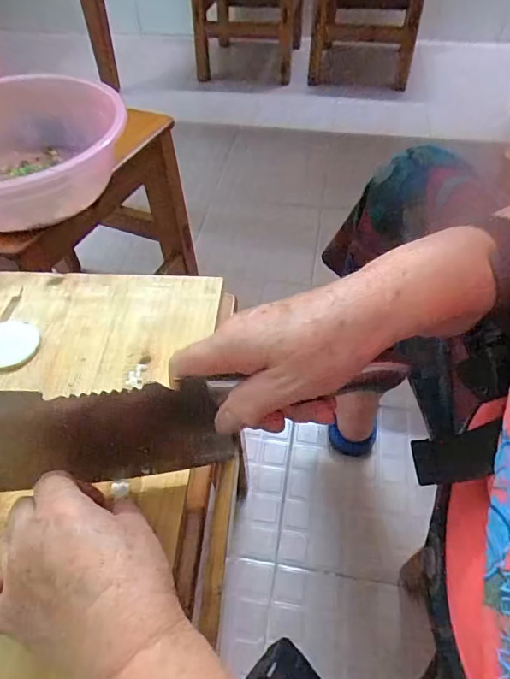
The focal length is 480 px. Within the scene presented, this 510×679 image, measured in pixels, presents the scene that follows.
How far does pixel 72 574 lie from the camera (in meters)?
0.227

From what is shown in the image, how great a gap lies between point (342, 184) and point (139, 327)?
1.166 meters

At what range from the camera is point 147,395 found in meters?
0.287

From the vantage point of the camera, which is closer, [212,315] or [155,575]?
[155,575]

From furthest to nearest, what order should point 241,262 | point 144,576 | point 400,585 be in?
point 241,262 > point 400,585 > point 144,576

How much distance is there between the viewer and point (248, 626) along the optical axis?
67.0 centimetres

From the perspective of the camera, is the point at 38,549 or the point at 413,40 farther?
the point at 413,40

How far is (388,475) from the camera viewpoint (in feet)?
2.608

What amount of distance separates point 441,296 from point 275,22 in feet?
6.731

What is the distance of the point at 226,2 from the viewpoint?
2213 millimetres

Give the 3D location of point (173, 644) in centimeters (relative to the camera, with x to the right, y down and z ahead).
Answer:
(-3.6, 13.6, 21.1)

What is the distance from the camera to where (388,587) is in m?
0.699

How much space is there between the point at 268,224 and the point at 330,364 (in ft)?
3.568

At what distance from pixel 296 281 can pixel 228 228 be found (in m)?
0.240

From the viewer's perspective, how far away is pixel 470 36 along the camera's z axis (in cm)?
205.9

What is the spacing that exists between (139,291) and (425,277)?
0.951 feet

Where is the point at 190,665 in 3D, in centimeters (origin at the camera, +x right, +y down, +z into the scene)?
(-2.8, 14.1, 20.4)

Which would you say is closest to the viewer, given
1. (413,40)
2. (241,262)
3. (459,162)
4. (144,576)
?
(144,576)

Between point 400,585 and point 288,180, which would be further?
point 288,180

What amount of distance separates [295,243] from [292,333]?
103.3 centimetres

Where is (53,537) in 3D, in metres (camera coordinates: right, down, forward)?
(-0.101, 0.100, 0.237)

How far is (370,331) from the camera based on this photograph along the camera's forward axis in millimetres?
259

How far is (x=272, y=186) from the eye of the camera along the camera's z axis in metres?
1.401
